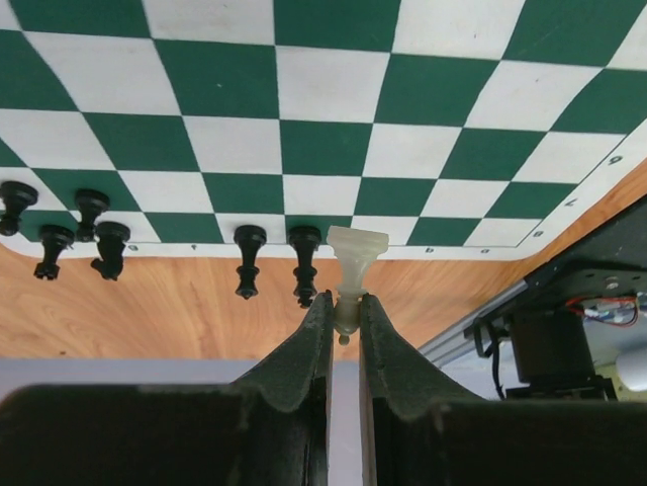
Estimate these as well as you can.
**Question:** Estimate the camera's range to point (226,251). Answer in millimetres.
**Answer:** 281 millimetres.

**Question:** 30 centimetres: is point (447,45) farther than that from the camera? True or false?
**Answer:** False.

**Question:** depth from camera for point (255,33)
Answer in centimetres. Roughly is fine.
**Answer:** 14 centimetres.

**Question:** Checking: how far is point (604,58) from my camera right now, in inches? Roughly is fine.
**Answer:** 6 inches.

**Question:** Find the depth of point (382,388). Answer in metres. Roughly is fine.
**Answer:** 0.07 metres.

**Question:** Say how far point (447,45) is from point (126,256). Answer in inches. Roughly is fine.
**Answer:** 9 inches.

